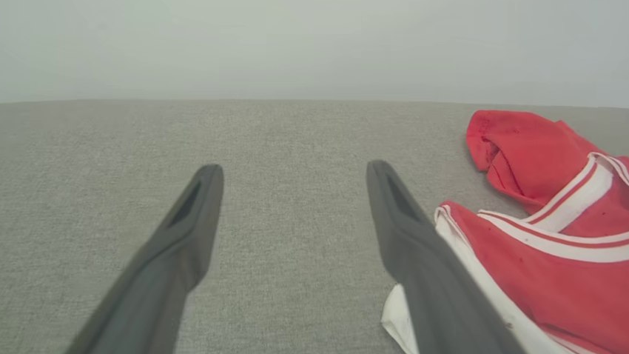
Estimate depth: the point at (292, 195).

The point at (292, 195) sits about 30.8 centimetres away.

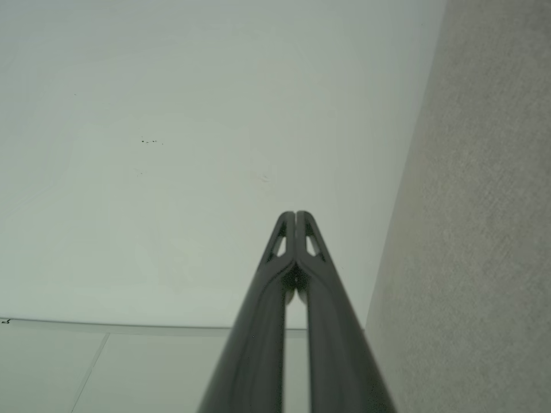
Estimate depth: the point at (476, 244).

The point at (476, 244) sits about 20.2 centimetres away.

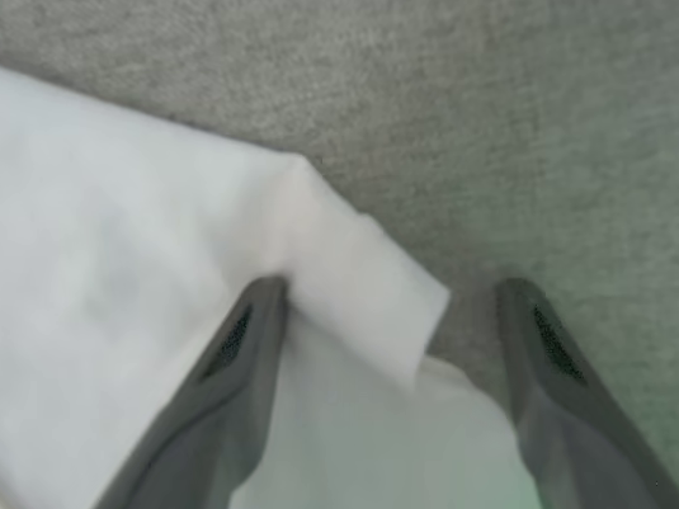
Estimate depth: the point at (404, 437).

The point at (404, 437) sits about 10.5 centimetres away.

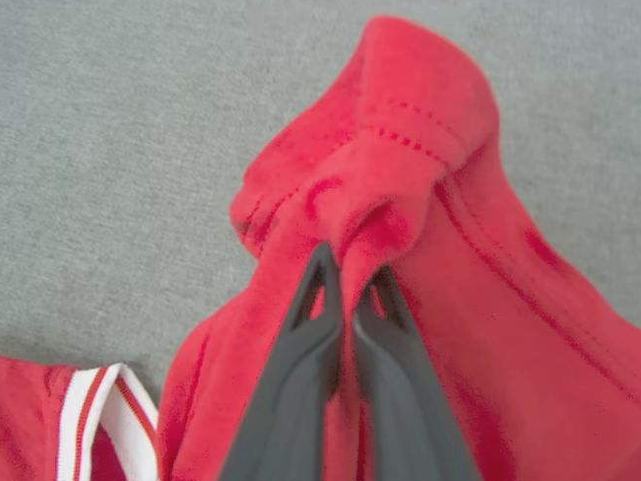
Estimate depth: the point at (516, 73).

The point at (516, 73) sits about 21.3 centimetres away.

